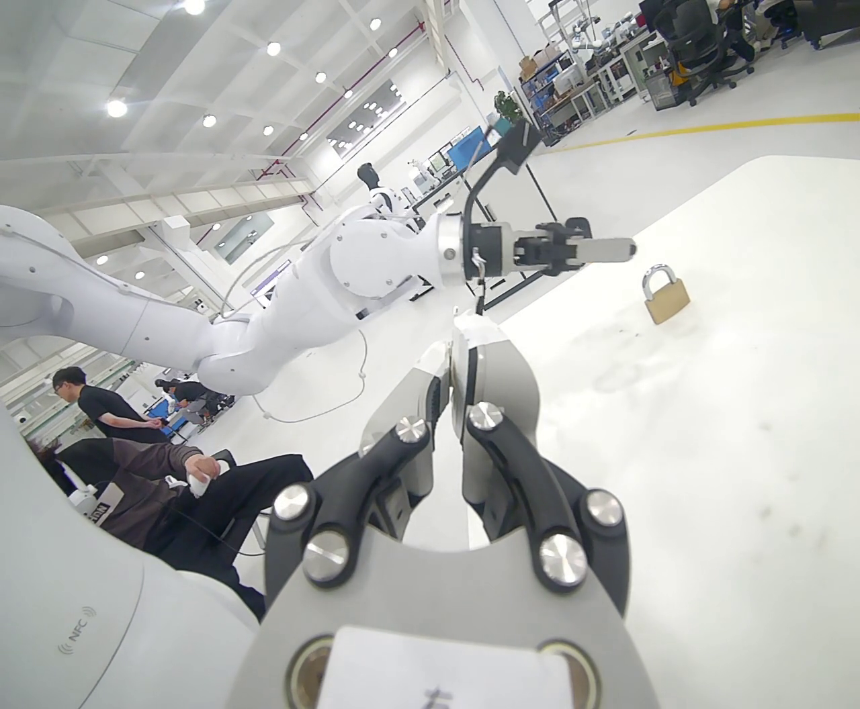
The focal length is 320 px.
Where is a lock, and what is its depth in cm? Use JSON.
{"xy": [670, 299], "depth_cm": 35.2}
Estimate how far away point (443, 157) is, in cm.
564.7
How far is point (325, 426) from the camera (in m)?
2.704
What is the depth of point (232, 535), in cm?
115.9
